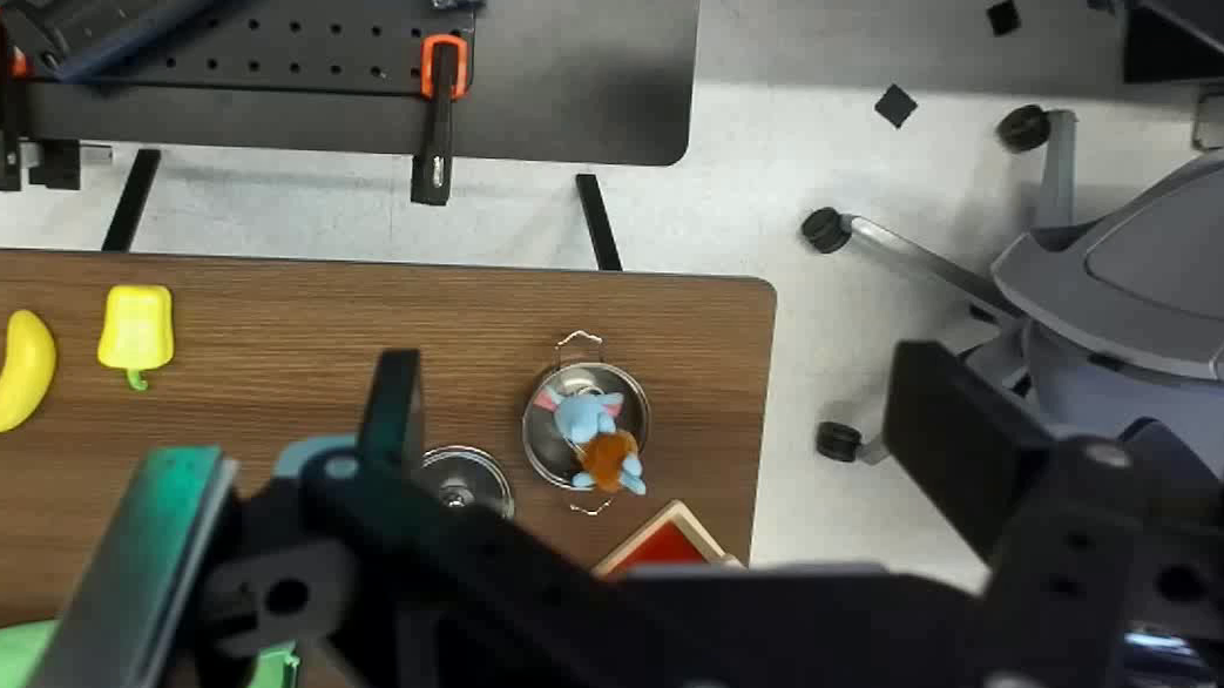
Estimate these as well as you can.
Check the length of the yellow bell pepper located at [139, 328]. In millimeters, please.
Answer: About 76 millimeters.
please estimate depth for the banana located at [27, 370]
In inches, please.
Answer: About 23.6 inches.
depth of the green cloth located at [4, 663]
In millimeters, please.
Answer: About 610 millimeters.
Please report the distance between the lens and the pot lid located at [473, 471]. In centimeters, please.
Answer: About 67.2 centimeters.
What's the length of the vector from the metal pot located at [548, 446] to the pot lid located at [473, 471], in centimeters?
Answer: About 6.2 centimeters.
